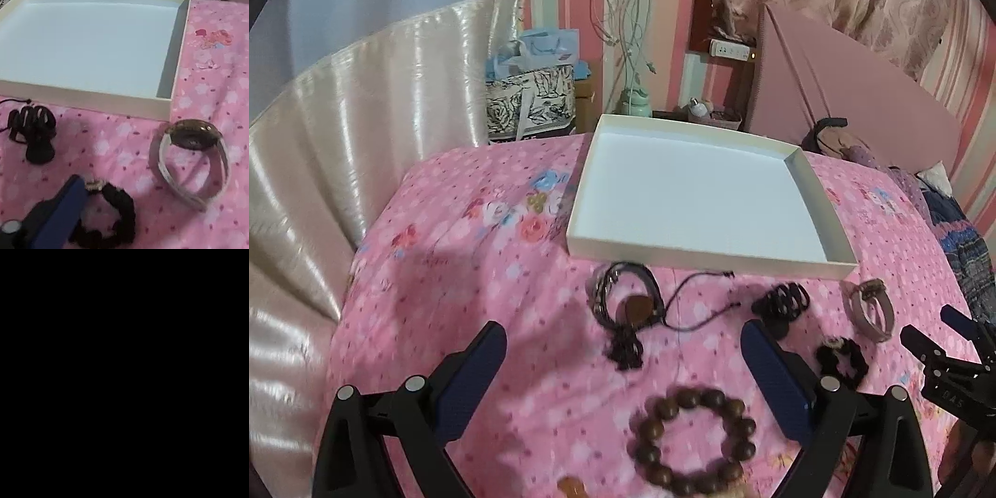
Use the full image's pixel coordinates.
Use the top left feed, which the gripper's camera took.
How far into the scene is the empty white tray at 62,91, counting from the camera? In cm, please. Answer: 25.3 centimeters.
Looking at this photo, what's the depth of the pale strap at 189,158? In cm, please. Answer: 22.2 centimeters.
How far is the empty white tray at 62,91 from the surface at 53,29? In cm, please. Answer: 17.4 centimeters.
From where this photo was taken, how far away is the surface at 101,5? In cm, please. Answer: 40.4 centimeters.
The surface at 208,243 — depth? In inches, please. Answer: 6.8 inches.
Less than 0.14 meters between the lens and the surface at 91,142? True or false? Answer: False.
